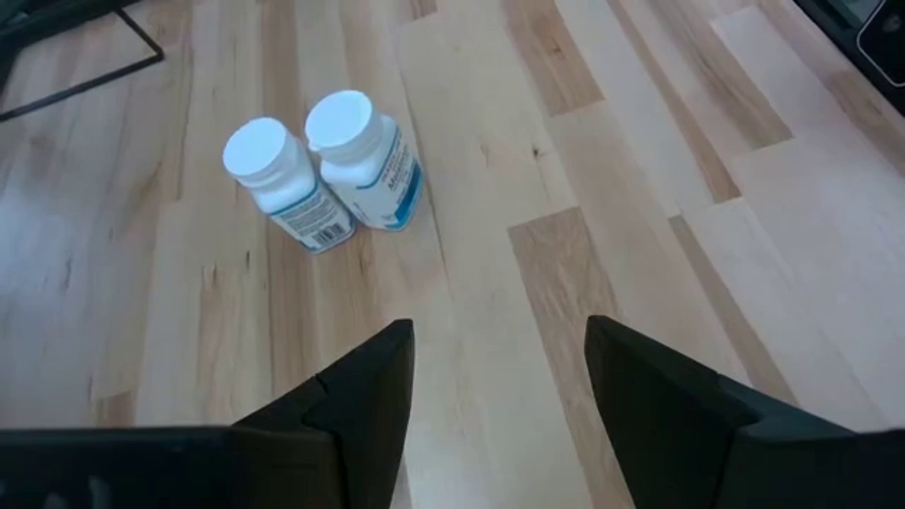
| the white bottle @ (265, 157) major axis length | 90mm |
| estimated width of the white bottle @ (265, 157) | 37mm |
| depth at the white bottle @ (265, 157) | 244mm |
